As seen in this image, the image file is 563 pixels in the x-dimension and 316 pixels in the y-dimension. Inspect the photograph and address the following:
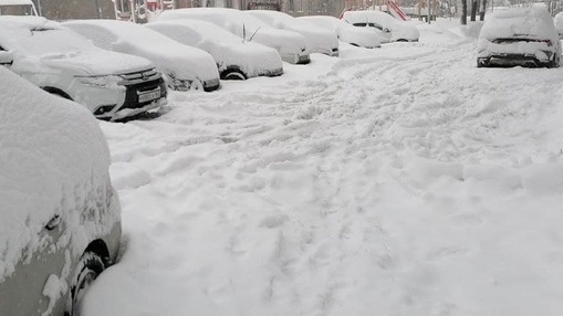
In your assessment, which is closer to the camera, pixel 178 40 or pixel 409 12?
pixel 178 40

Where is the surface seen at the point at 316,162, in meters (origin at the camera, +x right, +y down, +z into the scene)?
(0.42, 0.06, 6.22)

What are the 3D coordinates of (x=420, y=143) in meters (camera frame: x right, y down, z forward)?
(1.76, -0.19, 6.60)

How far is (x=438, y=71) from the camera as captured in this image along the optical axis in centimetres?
1391

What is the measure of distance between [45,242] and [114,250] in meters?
1.08

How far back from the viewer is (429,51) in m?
20.9

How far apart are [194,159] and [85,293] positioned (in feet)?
11.4

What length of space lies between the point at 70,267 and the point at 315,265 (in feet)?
5.53

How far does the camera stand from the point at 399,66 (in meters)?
15.3

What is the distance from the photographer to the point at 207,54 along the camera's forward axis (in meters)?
11.4

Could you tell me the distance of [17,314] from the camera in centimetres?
234

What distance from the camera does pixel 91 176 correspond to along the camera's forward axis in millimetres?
3287

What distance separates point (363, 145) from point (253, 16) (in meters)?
11.2

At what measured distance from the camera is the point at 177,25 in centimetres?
1281

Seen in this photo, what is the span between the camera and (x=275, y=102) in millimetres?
10243

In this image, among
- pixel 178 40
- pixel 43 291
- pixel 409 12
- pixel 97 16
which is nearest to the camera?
pixel 43 291

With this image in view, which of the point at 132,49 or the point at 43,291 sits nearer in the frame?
the point at 43,291

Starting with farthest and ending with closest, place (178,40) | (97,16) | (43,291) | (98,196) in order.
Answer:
(97,16) > (178,40) > (98,196) > (43,291)

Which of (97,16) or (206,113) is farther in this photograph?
(97,16)

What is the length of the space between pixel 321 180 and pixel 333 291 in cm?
222

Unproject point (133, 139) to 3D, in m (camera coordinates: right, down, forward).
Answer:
(-2.00, -0.25, 7.44)

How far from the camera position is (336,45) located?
18.3 metres

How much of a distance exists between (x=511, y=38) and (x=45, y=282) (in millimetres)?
12746
